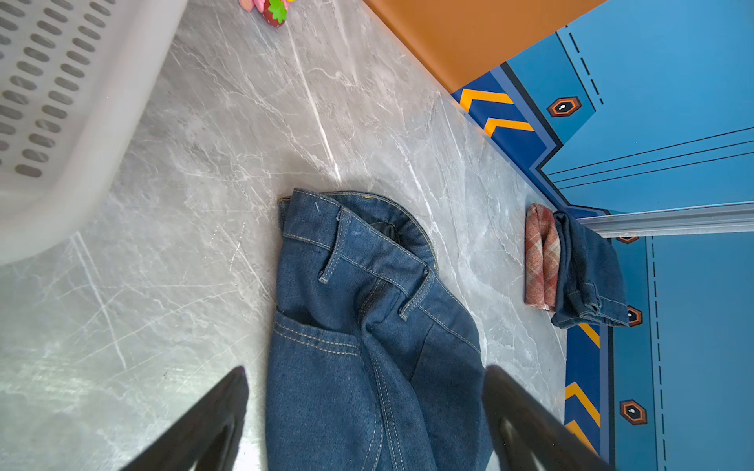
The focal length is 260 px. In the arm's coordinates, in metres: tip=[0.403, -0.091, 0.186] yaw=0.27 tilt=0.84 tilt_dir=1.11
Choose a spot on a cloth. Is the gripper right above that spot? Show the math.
Cloth: pixel (375, 375)
Going straight down, the gripper lands at: (245, 314)
Gap right in the image ≈ 0.097 m
Gap up in the image ≈ -0.052 m
Image right, in the arm's axes = (cos(yaw), sin(yaw)) = (cos(0.27), sin(0.27)) = (0.964, 0.267)
Image up, in the arm's axes = (-sin(yaw), cos(yaw)) = (-0.267, 0.964)
Move = gap right × image right + gap up × image up = 0.097 × (0.964, 0.267) + (-0.052) × (-0.267, 0.964) = (0.107, -0.024) m
Target = tip + move = (0.403, -0.091) + (0.107, -0.024) = (0.510, -0.115) m
Length of the move = √(0.107² + (-0.024)²) = 0.110 m
Lined up (within 0.02 m)? 0.110 ≥ 0.02, so no
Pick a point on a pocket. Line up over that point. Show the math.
Pocket: pixel (323, 414)
Going straight down, the gripper lands at: (245, 314)
Gap right in the image ≈ 0.056 m
Gap up in the image ≈ -0.078 m
Image right, in the arm's axes = (cos(yaw), sin(yaw)) = (cos(0.27), sin(0.27)) = (0.964, 0.267)
Image up, in the arm's axes = (-sin(yaw), cos(yaw)) = (-0.267, 0.964)
Move = gap right × image right + gap up × image up = 0.056 × (0.964, 0.267) + (-0.078) × (-0.267, 0.964) = (0.075, -0.060) m
Target = tip + move = (0.403, -0.091) + (0.075, -0.060) = (0.478, -0.151) m
Length of the move = √(0.075² + (-0.060)²) = 0.096 m
Lined up to begin with (within 0.02 m)? 0.096 ≥ 0.02, so no
